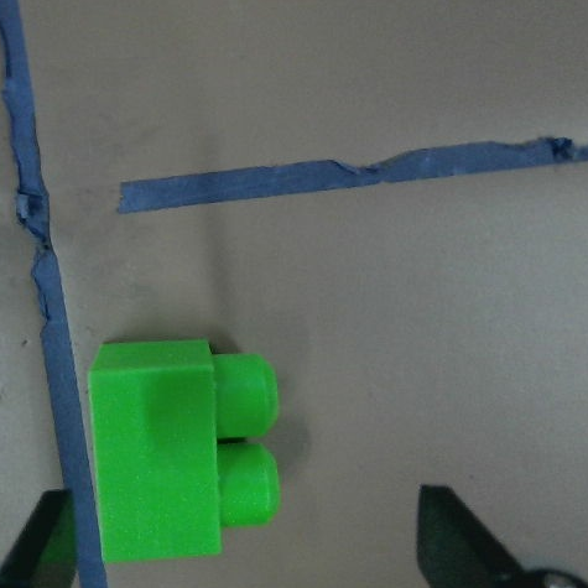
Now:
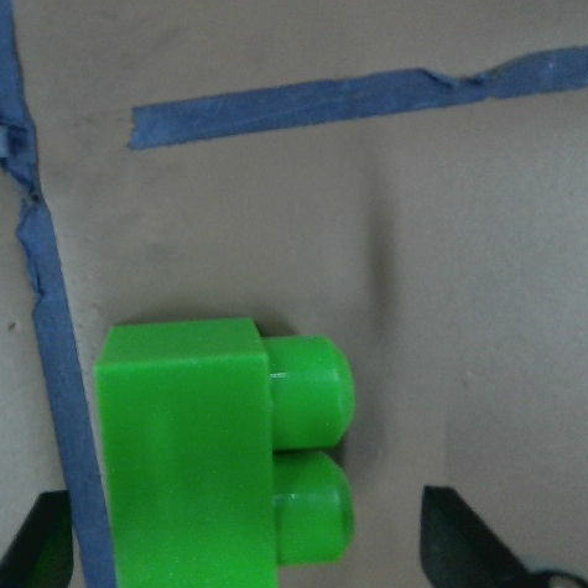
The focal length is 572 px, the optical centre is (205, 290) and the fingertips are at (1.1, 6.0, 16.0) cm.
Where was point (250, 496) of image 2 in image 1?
[201, 474]
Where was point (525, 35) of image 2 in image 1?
[408, 138]
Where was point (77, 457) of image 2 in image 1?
[71, 446]
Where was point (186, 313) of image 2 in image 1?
[158, 335]
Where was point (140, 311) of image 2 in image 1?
[122, 333]
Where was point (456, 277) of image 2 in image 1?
[360, 312]
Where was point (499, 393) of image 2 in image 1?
[396, 400]
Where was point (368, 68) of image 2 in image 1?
[293, 159]
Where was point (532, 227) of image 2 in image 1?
[416, 276]
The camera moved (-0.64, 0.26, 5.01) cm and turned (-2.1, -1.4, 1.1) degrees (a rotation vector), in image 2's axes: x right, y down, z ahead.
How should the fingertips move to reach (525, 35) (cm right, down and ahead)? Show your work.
Same point in image 1: (408, 138)
Lens distortion: small
Without the rotation = (408, 138) rotated by (2.1, 1.4, -1.1) degrees = (423, 110)
Disparity in x = 423 - 525 = -102 px
Pixels from centre = 423 - 205 = 218 px
Depth = (focal length * move right - pixels from centre * move ahead) / disparity = (572 * (-0.64) - 218 * 5.01) / (-102) = (-366.08 - 1092.18) / (-102) = -1458.26 / (-102) = 14.3 cm
Right of the camera = (x - centre x) * depth / focal length = (525 - 205) * 14.3 / 572 = 8.0 cm
Down from the camera = (y - centre y) * depth / focal length = (35 - 290) * 14.3 / 572 = -6.4 cm
From the fingertips = (right, down, depth) - fingertips = (8.0, -6.4, 14.3) - (1.1, 6.0, 16.0) = (6.9, -12.4, -1.7) cm
Between the fingers? no
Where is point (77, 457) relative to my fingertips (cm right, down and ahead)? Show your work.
Same point in image 1: (71, 446)
Lens distortion: small
Without the rotation = (71, 446) rotated by (2.1, 1.4, -1.1) degrees = (90, 425)
Disparity in y = 425 - 457 = -32 px
Pixels from centre = 425 - 290 = 135 px
Depth = (focal length * move down - pixels from centre * move ahead) / disparity = (572 * 0.26 - 135 * 5.01) / (-32) = (148.72 - 676.35) / (-32) = -527.63 / (-32) = 16.5 cm
Right of the camera = (x - centre x) * depth / focal length = (77 - 205) * 16.5 / 572 = -3.7 cm
Down from the camera = (y - centre y) * depth / focal length = (457 - 290) * 16.5 / 572 = 4.8 cm
From the fingertips = (right, down, depth) - fingertips = (-3.7, 4.8, 16.5) - (1.1, 6.0, 16.0) = (-4.8, -1.2, 0.5) cm
Between the fingers? maybe
